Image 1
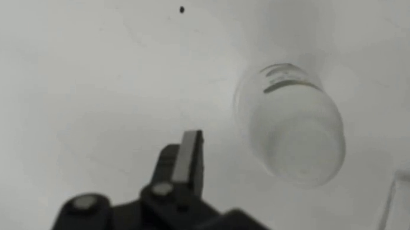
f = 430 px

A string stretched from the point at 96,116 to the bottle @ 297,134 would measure 5 in.
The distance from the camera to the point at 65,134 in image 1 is 9 in.
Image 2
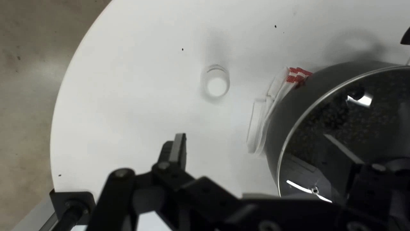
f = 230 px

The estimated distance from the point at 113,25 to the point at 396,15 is 16 in.
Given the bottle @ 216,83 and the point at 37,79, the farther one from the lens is the point at 37,79.
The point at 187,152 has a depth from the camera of 17 in.
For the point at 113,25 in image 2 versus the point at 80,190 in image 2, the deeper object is the point at 80,190 in image 2.
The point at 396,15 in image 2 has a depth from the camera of 13 in.
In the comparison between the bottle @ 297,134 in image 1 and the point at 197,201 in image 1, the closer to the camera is the point at 197,201 in image 1.
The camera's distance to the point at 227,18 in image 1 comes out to 8 in.
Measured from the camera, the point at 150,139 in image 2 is 16 in away.
